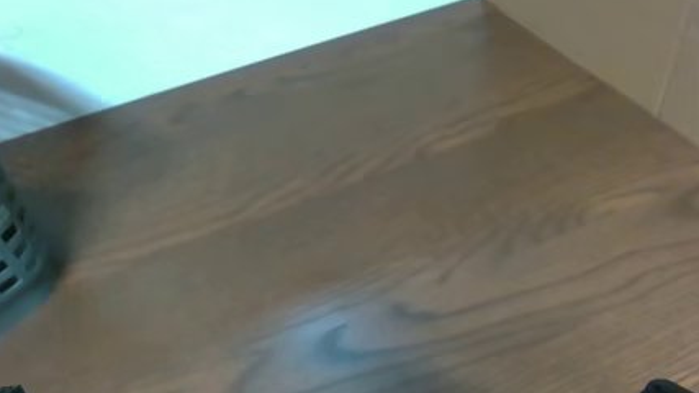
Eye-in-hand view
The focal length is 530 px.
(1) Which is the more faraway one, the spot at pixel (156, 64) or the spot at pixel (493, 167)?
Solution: the spot at pixel (156, 64)
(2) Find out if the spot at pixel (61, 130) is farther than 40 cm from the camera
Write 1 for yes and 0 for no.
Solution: 1
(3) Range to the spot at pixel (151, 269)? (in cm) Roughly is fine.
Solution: 58 cm
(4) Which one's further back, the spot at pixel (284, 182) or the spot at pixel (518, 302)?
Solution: the spot at pixel (284, 182)
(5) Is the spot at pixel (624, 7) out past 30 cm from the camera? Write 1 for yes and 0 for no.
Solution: 1
